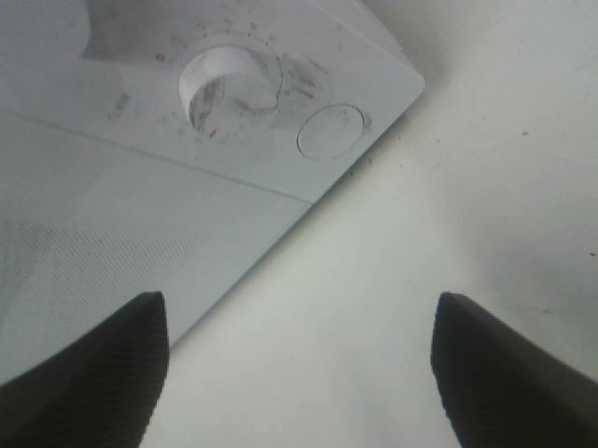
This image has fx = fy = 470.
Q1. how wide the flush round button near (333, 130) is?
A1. 3.5 centimeters

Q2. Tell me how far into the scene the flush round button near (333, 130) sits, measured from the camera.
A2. 23.1 centimeters

